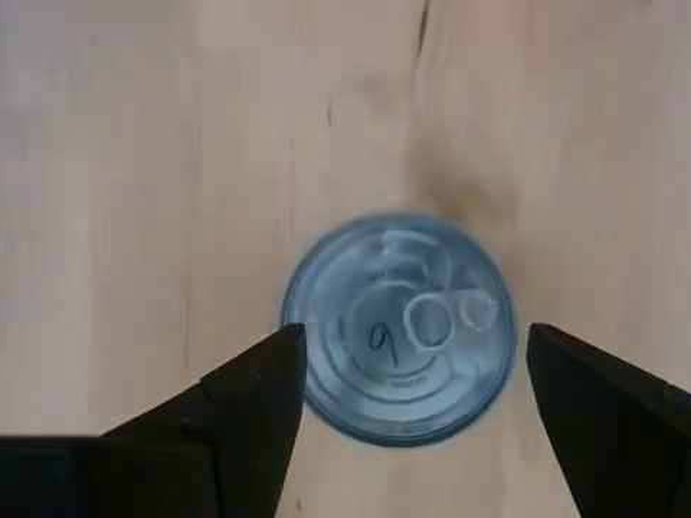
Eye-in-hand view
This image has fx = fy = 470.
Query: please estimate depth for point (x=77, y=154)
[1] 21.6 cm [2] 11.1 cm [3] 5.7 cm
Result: 1
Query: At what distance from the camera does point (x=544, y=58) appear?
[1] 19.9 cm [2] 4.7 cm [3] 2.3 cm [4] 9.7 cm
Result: 1
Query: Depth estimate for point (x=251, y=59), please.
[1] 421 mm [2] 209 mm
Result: 2
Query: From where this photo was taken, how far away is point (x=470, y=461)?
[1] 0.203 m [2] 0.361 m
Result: 1
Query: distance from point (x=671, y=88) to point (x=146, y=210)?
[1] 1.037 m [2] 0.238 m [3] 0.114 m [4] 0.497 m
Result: 2
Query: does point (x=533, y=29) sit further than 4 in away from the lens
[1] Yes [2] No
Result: 1
